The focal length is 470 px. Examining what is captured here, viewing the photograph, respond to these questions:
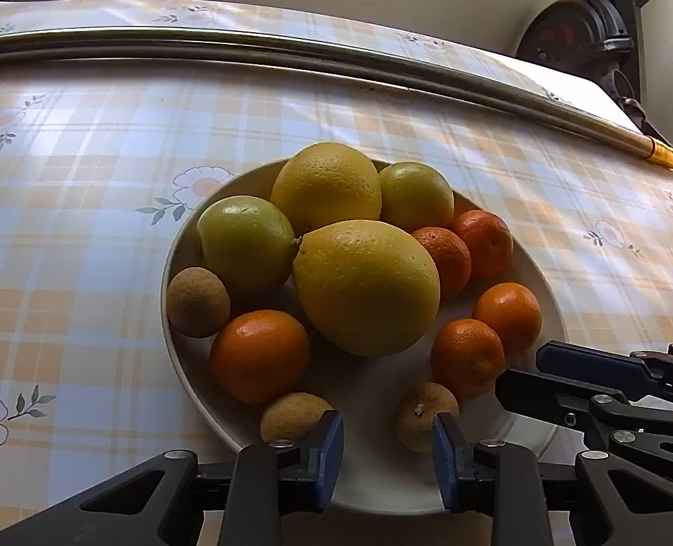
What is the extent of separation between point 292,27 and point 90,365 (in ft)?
1.321

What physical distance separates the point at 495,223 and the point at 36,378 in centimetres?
24.0

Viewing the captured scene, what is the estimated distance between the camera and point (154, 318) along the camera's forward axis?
20.3cm

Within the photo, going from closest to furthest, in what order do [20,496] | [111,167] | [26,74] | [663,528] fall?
[663,528]
[20,496]
[111,167]
[26,74]

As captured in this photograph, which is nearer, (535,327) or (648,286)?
(535,327)

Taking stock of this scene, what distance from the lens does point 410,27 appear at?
1.416 meters

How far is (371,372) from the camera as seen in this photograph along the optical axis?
208 millimetres

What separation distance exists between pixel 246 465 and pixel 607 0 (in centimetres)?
138.2

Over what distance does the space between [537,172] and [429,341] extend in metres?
0.228

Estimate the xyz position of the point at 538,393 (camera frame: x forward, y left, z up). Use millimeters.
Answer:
(164, -77, -46)

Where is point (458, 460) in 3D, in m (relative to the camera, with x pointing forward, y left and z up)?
(0.098, -0.027, -0.043)

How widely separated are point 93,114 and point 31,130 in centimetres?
4.7

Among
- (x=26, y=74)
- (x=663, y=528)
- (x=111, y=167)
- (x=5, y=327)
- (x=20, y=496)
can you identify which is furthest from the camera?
(x=26, y=74)

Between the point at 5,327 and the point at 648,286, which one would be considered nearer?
the point at 5,327

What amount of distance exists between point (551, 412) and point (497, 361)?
0.134 feet

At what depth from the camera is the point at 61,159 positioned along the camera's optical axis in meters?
0.252

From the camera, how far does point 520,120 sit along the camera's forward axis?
428 millimetres

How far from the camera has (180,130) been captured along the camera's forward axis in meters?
0.292

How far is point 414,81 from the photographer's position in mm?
389

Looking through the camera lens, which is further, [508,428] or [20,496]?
[508,428]

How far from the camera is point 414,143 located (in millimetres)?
347

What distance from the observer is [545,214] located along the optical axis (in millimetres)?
335

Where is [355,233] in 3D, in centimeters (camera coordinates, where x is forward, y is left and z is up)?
(18.0, -0.7, 1.5)
